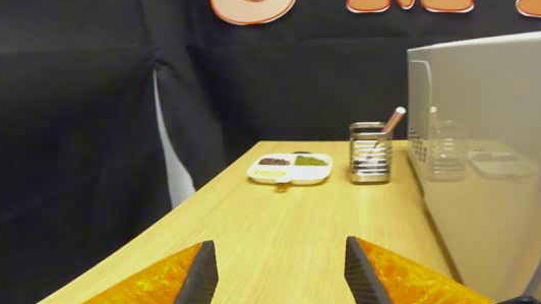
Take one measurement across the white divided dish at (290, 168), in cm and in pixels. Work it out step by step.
Physical size ≈ 16.5 cm
Edges: (248, 169), (331, 169)
Size in the image = 331 - 248 = 83 px
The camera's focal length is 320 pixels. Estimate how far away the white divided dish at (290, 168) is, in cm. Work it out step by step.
Distance = focal length · physical size / size in the image = 320 · 16.5 / 83 = 63.6 cm
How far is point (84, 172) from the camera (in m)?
0.715
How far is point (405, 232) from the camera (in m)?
0.363
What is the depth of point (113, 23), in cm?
84.4
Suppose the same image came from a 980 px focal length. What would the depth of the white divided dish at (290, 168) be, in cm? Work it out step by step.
Distance = focal length · physical size / size in the image = 980 · 16.5 / 83 = 194.8 cm
